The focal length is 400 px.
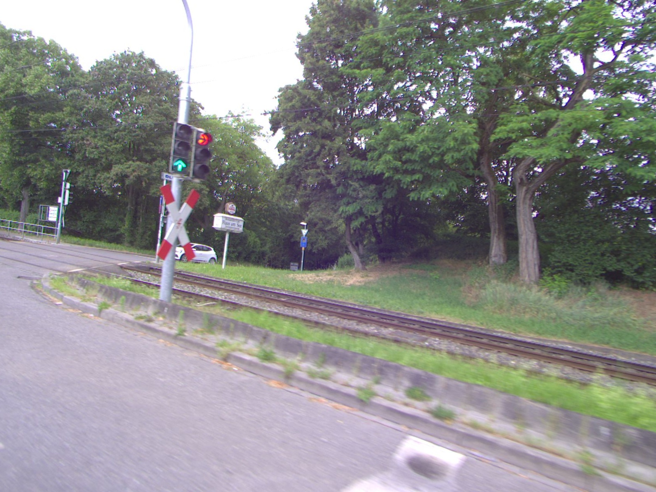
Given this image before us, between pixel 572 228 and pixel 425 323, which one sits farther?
pixel 572 228

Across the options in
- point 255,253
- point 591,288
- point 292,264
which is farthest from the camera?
point 292,264

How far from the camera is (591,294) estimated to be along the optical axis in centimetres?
1406

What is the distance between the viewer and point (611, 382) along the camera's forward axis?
25.7 ft

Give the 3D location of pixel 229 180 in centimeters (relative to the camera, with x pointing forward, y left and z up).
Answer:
(4749, 1137, 729)

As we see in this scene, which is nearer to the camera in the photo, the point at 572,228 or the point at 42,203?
the point at 572,228

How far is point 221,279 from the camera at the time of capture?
679 inches

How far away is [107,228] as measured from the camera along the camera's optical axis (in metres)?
32.2

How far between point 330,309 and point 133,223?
83.7ft

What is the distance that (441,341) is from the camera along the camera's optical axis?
9.80 meters

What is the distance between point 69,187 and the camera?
24896mm

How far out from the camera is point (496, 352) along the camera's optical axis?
9.40 metres

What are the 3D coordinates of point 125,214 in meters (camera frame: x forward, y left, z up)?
(32.64, 16.10, 2.39)

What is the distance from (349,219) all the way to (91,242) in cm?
1840

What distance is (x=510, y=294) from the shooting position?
13514 millimetres

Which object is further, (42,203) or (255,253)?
(255,253)

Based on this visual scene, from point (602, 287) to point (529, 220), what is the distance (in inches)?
141

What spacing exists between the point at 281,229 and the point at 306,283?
3129cm

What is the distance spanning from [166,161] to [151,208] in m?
4.19

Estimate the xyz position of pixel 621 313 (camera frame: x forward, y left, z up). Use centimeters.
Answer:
(1218, -903, -198)

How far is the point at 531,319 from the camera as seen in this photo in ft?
41.0

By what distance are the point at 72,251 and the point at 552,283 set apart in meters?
22.2

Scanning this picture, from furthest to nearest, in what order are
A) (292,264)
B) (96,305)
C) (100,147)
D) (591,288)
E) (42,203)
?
1. (292,264)
2. (42,203)
3. (100,147)
4. (591,288)
5. (96,305)
